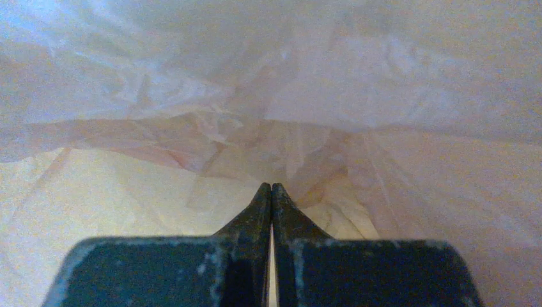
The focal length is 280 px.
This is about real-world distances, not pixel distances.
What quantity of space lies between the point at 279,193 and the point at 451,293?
9.0 cm

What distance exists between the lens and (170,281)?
0.102 feet

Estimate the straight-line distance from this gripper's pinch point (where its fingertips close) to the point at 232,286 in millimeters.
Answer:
117

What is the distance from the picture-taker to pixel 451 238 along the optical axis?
0.523ft

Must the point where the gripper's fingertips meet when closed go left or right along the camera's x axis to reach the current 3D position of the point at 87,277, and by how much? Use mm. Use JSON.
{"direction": "left", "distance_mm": 20}

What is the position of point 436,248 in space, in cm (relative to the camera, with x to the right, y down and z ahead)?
(2.0, 1.2, 3.3)

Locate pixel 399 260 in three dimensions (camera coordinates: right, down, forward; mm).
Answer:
(15, 13, 32)

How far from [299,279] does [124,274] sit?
2.0 cm

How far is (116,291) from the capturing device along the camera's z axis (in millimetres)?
30

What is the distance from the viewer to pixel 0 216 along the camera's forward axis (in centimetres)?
20.8

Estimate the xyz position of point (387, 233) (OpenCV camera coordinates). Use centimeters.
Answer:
(7.3, 5.1, 17.7)

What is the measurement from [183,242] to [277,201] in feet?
0.251

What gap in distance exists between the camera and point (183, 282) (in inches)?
1.22

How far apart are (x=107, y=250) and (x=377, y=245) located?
0.033m

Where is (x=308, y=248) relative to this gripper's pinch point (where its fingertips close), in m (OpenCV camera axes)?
(0.006, -0.005, -0.115)

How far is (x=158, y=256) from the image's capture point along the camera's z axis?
3.3 cm

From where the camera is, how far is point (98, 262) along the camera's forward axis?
3.3 cm

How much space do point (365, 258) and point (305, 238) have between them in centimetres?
4.4

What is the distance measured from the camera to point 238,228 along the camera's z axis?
83mm

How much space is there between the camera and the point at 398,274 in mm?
31
